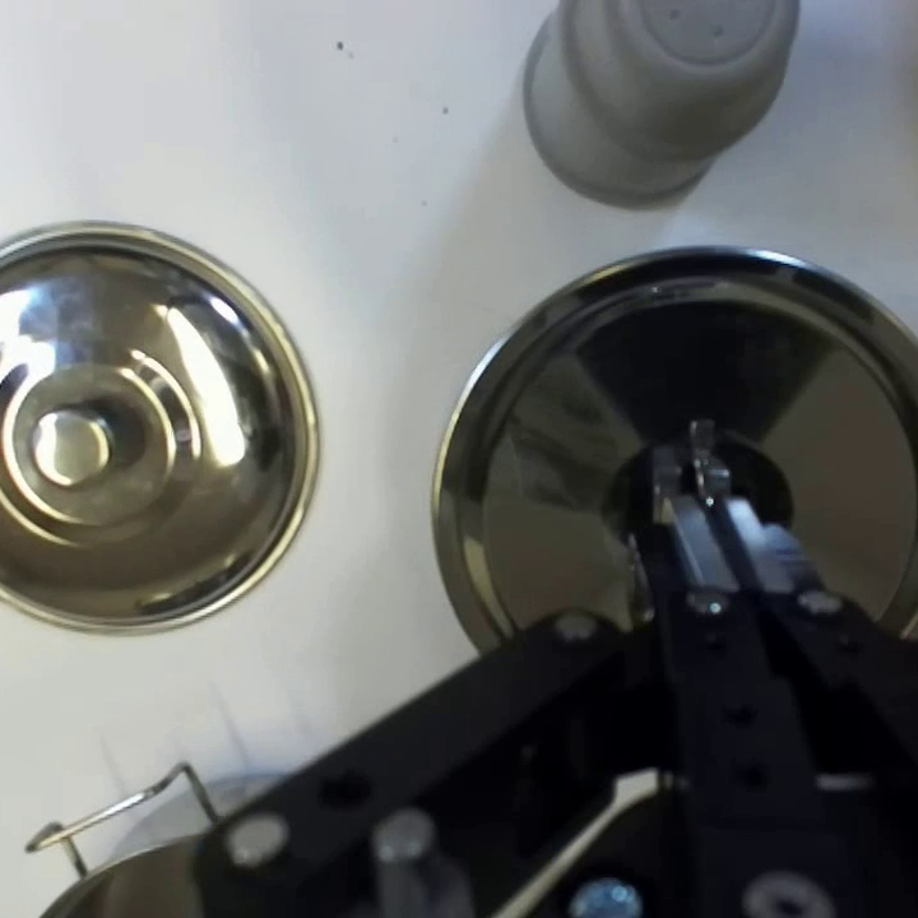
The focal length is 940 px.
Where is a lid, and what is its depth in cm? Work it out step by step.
Position in the image: (109, 416)
Edges: (2, 597), (213, 260)
Apparent size = √((213 − 2)² + (597 − 260)²) = 398 px
True size ≈ 9.1 cm
Distance = focal length × true size ÷ apparent size = 940 × 9.1 ÷ 398 = 21.5 cm
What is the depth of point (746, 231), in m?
0.205
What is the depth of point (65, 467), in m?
0.205
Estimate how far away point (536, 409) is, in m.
0.188
